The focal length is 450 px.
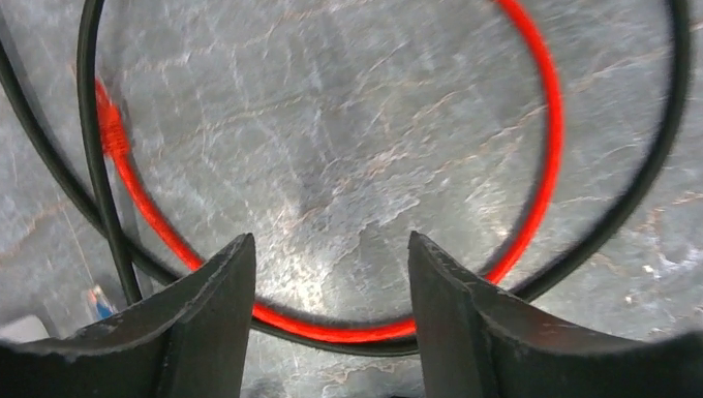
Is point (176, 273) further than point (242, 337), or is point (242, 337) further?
point (176, 273)

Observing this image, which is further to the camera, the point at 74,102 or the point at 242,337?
the point at 74,102

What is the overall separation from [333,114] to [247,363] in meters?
0.13

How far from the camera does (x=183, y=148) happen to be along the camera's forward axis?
0.20m

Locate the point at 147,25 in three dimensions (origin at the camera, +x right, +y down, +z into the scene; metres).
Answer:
(-0.089, -0.076, 0.190)

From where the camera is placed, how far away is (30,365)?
4.2 centimetres

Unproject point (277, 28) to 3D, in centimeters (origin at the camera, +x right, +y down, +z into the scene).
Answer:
(-3.2, -7.3, 18.8)

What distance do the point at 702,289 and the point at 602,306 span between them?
43 mm

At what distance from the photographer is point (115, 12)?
19.0cm

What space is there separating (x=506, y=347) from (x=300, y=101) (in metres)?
0.15

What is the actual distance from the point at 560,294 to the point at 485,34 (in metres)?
0.12

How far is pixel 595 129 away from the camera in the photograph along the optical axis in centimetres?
19.0

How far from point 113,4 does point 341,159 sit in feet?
0.40

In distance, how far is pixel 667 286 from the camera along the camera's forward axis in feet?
0.66

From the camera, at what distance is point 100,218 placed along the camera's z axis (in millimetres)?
206

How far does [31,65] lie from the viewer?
19.6 centimetres

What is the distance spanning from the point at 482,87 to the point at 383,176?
56 millimetres

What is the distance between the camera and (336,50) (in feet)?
0.62

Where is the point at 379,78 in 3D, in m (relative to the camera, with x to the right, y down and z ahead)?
(0.012, -0.051, 0.190)

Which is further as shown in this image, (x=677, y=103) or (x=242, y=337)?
(x=677, y=103)

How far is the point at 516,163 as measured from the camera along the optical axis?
19.4cm
